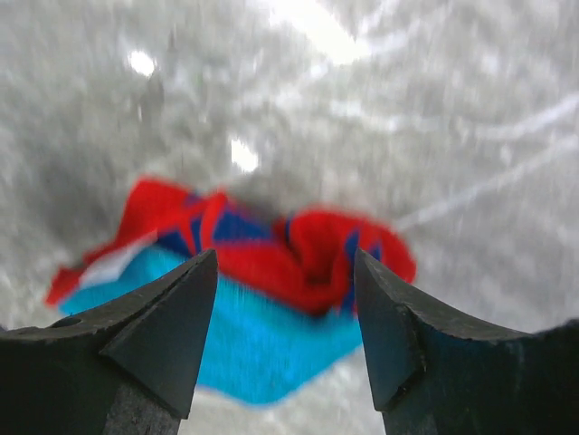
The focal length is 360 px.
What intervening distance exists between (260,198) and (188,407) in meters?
0.145

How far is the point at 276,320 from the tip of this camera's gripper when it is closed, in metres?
0.062

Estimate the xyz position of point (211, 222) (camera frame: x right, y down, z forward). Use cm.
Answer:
(-4.4, 0.4, 18.4)

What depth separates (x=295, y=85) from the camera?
21.4 centimetres

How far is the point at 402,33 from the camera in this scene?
19.5cm

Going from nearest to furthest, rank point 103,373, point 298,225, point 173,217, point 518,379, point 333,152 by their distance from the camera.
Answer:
point 518,379 < point 103,373 < point 298,225 < point 333,152 < point 173,217

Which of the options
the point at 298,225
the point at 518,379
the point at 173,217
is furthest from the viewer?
the point at 173,217

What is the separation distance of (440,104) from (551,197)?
0.271ft

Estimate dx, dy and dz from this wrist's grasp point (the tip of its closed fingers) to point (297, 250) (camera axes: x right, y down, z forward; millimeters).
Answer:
(6, 0, 43)

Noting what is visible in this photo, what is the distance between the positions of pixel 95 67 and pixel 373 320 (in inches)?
9.61

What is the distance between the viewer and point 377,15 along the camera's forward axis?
19.5cm

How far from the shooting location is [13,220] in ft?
0.950

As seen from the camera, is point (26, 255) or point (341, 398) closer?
point (341, 398)

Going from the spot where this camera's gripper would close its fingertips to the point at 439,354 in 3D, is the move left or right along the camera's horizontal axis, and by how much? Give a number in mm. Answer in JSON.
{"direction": "right", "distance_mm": 29}

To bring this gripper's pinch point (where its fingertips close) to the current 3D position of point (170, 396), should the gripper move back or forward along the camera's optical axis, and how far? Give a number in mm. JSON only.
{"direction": "back", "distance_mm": 53}

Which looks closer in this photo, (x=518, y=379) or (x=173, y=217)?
(x=518, y=379)

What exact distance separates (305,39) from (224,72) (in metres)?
0.054

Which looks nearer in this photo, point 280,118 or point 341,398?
point 280,118

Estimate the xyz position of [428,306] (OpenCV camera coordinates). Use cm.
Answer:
(3.2, 2.2, 8.7)

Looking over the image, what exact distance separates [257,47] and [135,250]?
0.148 metres

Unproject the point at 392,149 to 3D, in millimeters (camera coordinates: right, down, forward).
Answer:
(57, -40, 212)

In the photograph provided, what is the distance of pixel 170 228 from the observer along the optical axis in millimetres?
239

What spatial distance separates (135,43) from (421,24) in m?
0.176

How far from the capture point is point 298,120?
0.718 ft

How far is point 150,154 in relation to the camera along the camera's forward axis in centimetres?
24.6

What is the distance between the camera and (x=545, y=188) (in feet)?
0.657

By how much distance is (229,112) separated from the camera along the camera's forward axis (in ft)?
0.745
